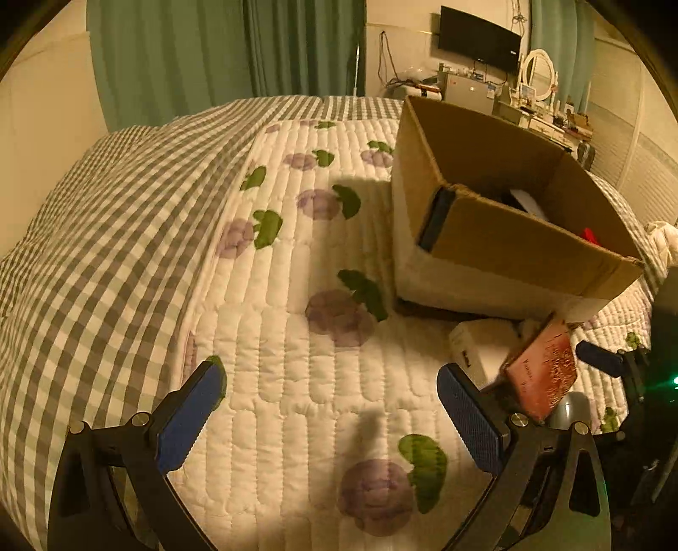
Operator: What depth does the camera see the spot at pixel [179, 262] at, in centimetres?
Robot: Maybe 17.1 cm.
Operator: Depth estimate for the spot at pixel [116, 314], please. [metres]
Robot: 0.125 m, roughly.
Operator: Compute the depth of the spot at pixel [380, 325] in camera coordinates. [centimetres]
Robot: About 16.9 cm from the camera.
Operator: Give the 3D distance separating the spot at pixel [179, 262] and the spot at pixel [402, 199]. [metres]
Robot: It comes to 0.172 m.
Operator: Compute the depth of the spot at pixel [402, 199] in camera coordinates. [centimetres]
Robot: Its depth is about 17.7 cm.
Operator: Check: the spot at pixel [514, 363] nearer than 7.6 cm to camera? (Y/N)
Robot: N
